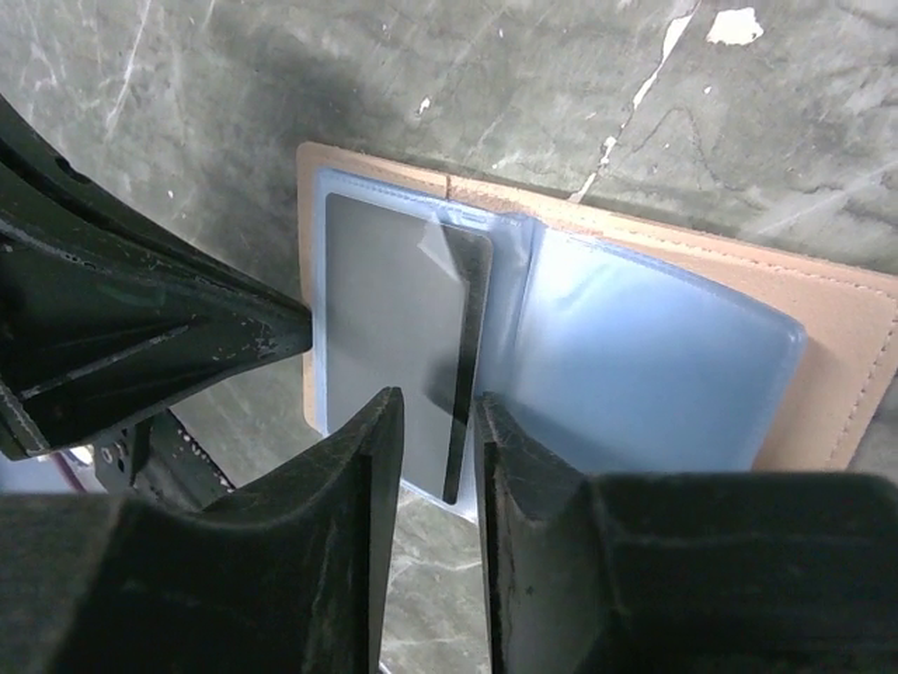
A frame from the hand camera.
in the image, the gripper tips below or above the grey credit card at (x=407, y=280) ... below
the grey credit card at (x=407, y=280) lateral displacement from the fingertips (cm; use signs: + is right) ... -1.1
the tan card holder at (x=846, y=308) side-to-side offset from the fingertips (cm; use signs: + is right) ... 7.5
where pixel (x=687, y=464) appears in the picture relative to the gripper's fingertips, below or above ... below
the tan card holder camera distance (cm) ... 10.2
